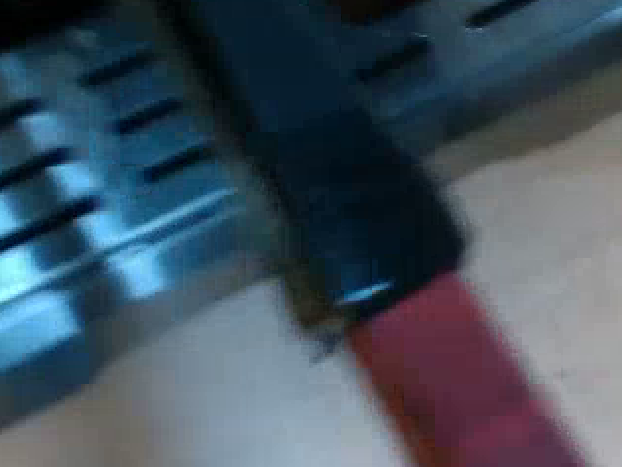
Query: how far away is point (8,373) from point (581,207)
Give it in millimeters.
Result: 207 millimeters
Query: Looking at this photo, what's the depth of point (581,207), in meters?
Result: 0.415 meters
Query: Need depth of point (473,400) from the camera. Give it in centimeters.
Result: 17.9 centimeters
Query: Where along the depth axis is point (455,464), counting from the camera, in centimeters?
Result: 17.6 centimeters
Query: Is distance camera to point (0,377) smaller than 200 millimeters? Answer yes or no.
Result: No
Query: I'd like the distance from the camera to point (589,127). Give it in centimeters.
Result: 41.0 centimeters
